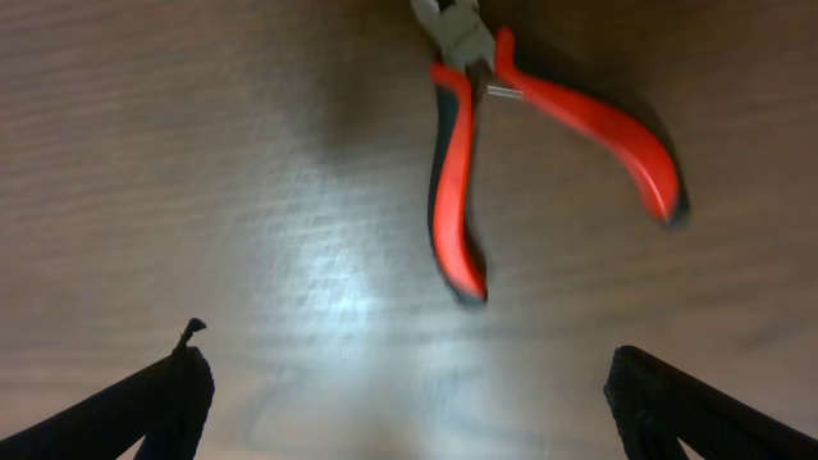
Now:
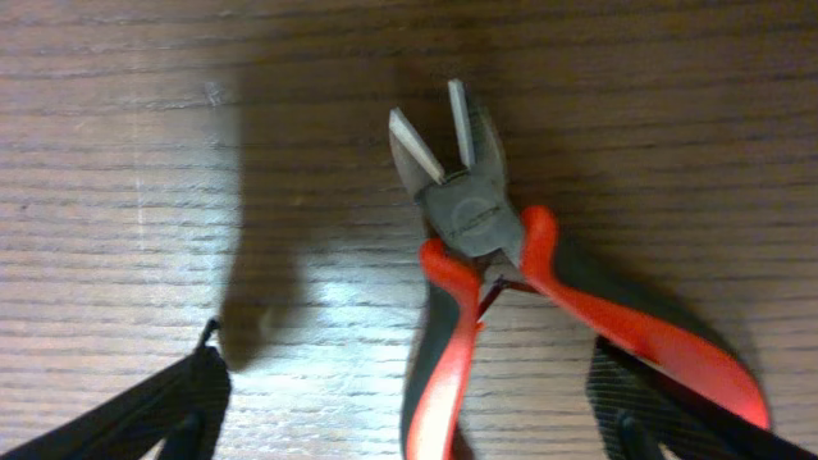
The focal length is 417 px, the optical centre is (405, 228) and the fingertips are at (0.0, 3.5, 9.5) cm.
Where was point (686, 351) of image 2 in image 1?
[621, 128]
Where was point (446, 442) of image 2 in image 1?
[458, 220]
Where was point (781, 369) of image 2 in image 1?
[683, 140]
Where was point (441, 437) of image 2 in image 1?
[456, 212]
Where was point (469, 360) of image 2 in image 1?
[471, 144]
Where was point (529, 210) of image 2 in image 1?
[496, 31]
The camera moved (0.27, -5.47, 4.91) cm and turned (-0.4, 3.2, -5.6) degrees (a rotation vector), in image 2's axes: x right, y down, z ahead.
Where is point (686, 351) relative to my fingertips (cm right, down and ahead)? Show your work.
In image 1: (621, 128)
Lens distortion: small
Without the rotation = (621, 128) rotated by (0.4, -3.2, 5.6) degrees = (601, 148)
Disparity in y = 148 − 351 = -203 px
Pixels from centre = 148 − 228 = -80 px
Depth = (focal length × move down − pixels from centre × move ahead) ÷ disparity = (417 × (-5.47) − (-80) × 4.91) ÷ (-203) = (-2280.99 − (-392.8)) ÷ (-203) = -1888.19 ÷ (-203) = 9.3 cm
Right of the camera = (x − centre x) × depth ÷ focal length = (686 − 405) × 9.3 ÷ 417 = 6.3 cm
Down from the camera = (y − centre y) × depth ÷ focal length = (351 − 228) × 9.3 ÷ 417 = 2.7 cm
From the fingertips = (right, down, depth) − fingertips = (6.3, 2.7, 9.3) − (0.0, 3.5, 9.5) = (6.3, -0.8, -0.2) cm
Between the fingers? no
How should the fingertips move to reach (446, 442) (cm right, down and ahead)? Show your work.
In image 1: (458, 220)
Lens distortion: small
Without the rotation = (458, 220) rotated by (0.4, -3.2, 5.6) degrees = (435, 221)
Disparity in y = 221 − 442 = -221 px
Pixels from centre = 221 − 228 = -7 px
Depth = (focal length × move down − pixels from centre × move ahead) ÷ disparity = (417 × (-5.47) − (-7) × 4.91) ÷ (-221) = (-2280.99 − (-34.37)) ÷ (-221) = -2246.62 ÷ (-221) = 10.2 cm
Right of the camera = (x − centre x) × depth ÷ focal length = (446 − 405) × 10.2 ÷ 417 = 1.0 cm
Down from the camera = (y − centre y) × depth ÷ focal length = (442 − 228) × 10.2 ÷ 417 = 5.2 cm
From the fingertips = (right, down, depth) − fingertips = (1.0, 5.2, 10.2) − (0.0, 3.5, 9.5) = (1.0, 1.7, 0.7) cm
Between the fingers? no
